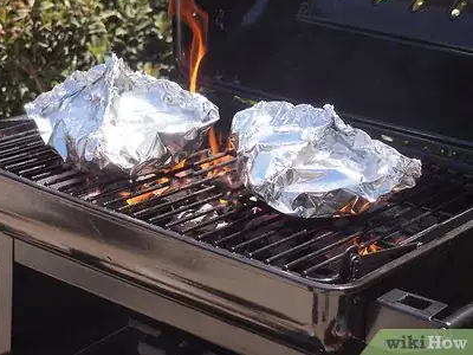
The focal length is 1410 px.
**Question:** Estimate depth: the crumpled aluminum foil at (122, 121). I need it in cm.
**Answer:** The crumpled aluminum foil at (122, 121) sits about 176.7 cm away.

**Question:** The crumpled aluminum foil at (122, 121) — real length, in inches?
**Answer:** Approximately 9.1 in.

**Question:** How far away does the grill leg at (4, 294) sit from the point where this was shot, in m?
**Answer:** Roughly 1.853 m from the viewpoint.

